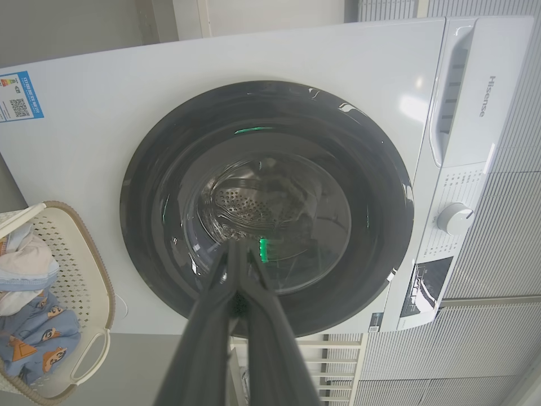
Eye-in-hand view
Input: What's the range from the camera to the door? Measure in cm. Number only.
Output: 43.9
Input: What's the range from the camera to the round dial? Measure in cm. Number only.
Output: 45.9
Input: How wide does the hand have to open to take the round dial? Measure in cm. Number only.
Output: 5.3
